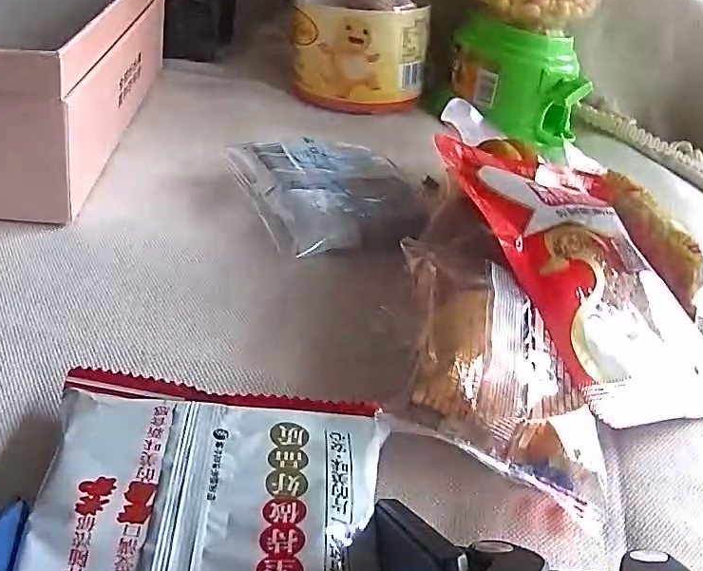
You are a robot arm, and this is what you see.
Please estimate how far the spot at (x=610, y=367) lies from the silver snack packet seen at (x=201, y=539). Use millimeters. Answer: 136mm
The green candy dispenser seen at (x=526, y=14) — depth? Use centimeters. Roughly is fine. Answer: 36cm
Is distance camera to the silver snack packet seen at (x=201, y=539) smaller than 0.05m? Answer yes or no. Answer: no
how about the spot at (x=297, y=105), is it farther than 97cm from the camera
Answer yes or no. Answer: no
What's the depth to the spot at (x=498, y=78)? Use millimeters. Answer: 376mm
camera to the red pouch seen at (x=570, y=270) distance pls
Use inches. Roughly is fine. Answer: 9in
